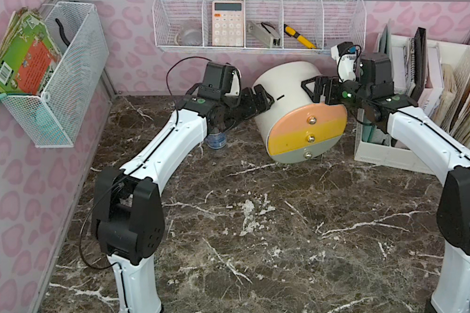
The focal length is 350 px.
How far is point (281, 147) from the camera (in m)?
0.931
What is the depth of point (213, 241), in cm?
89.7
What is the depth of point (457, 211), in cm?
51.6
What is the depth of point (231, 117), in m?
0.781
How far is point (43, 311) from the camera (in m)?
0.799
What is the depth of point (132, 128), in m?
1.142
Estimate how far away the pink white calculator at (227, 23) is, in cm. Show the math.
Opposite edges: (227, 0), (227, 46)
True size: about 12.6 cm
Size in pixels = 46 - 0 = 46 px
Depth = focal length * true size / size in pixels = 350 * 12.6 / 46 = 95.9 cm
